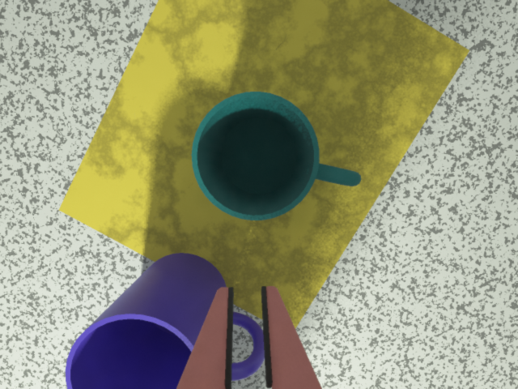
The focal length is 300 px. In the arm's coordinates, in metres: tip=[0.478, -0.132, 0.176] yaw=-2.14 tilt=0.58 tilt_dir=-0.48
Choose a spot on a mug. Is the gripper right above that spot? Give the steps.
Mug: at (259, 156)
Where the gripper would land: (256, 214)
Error right in the image ≈ 0.003 m
Error up in the image ≈ 0.052 m
Image right, in the arm's axes = (cos(yaw), sin(yaw)) = (cos(-2.14), sin(-2.14)) = (-0.539, -0.842)
Image up, in the arm's axes = (-sin(yaw), cos(yaw)) = (0.842, -0.539)
Move = error right * image right + error up * image up = 0.003 * (-0.539, -0.842) + 0.052 * (0.842, -0.539) = (0.042, -0.031) m
Target = tip + move = (0.478, -0.132) + (0.042, -0.031) = (0.520, -0.163) m
Length of the move = sqrt(0.042^2 + (-0.031)^2) = 0.052 m
Lined up (within 0.02 m)? 0.052 >= 0.02, so no
